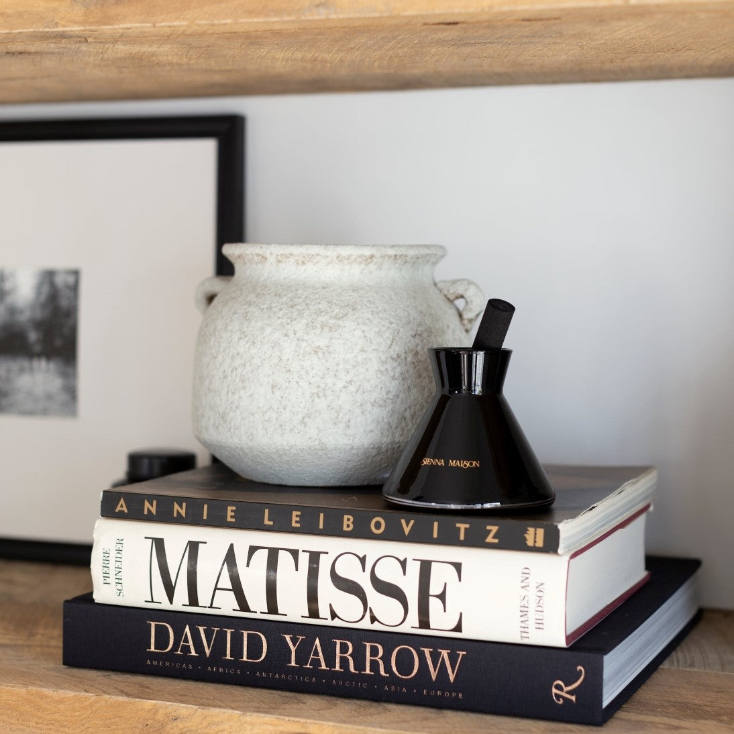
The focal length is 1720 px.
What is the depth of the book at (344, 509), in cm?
109.3
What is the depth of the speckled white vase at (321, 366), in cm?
115.1
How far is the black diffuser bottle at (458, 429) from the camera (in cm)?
107.9
